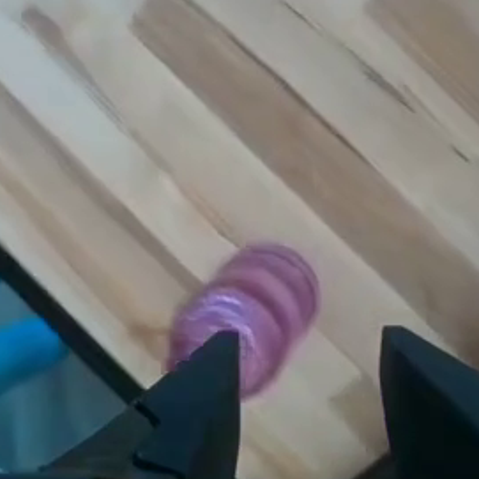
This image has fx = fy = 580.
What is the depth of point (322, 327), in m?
0.367
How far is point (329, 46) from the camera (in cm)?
32.2
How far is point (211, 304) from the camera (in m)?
0.288
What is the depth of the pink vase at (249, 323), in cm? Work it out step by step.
Real size ≈ 5.6 cm
Edges: (201, 290), (290, 351)
Apparent size = √((290 − 201)² + (351 − 290)²) = 108 px
Distance = focal length × real size ÷ apparent size = 580 × 5.6 ÷ 108 = 30.1 cm
